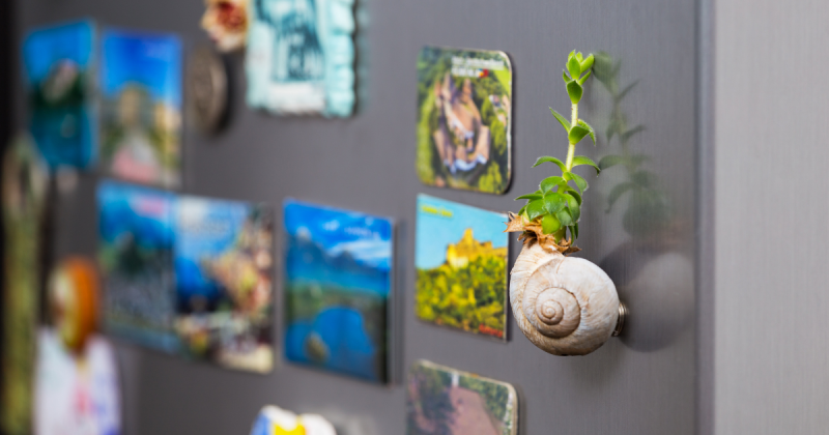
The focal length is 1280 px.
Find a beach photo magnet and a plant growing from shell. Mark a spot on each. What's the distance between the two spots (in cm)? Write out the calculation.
Beach photo magnet: pixel (338, 289), depth ≈ 54.9 cm
Plant growing from shell: pixel (550, 235), depth ≈ 44.0 cm
Offset in the image plane ≈ 8.3 cm
Depth offset = 54.9 − 44.0 = 10.9 cm
Straight-line distance = √(offset in the image plane² + depth offset²) = √(8.3² + 10.9²) = 13.7 cm
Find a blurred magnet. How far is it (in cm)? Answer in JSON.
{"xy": [464, 119], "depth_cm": 49.2}
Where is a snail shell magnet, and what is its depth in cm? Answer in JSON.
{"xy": [563, 301], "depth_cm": 42.4}
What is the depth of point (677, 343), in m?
0.44
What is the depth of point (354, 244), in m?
0.54
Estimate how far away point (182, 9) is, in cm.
62.9
